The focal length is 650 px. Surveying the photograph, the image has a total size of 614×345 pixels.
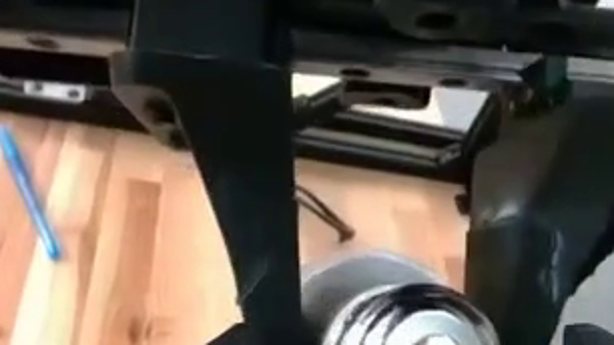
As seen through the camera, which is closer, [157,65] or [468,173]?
[157,65]

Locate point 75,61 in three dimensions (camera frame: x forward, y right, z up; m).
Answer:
(0.140, -0.047, 0.022)

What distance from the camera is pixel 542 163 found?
11.6 cm

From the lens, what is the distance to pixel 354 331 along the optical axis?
103 mm

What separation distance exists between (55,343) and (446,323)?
1.348 feet

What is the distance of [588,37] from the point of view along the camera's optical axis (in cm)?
12.3

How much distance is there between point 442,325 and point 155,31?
67mm

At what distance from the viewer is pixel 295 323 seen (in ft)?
0.376

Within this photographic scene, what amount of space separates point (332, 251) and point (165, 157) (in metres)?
0.178

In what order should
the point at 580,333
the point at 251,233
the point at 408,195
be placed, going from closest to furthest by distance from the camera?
the point at 580,333 < the point at 251,233 < the point at 408,195

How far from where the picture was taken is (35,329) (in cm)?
45.6

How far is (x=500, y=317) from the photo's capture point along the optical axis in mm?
119

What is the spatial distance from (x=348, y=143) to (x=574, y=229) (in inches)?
22.12

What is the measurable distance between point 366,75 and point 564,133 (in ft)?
0.136

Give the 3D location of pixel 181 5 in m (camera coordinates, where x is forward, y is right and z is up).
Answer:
(0.112, -0.020, 0.027)

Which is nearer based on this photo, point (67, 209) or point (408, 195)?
point (67, 209)

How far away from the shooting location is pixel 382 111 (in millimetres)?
741

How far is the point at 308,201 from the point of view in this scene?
2.029ft

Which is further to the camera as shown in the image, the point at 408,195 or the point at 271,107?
the point at 408,195

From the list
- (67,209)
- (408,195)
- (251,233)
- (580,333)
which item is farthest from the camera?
(408,195)

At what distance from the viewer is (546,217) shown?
119 mm

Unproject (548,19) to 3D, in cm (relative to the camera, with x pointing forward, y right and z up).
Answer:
(11.9, 4.4, 2.8)
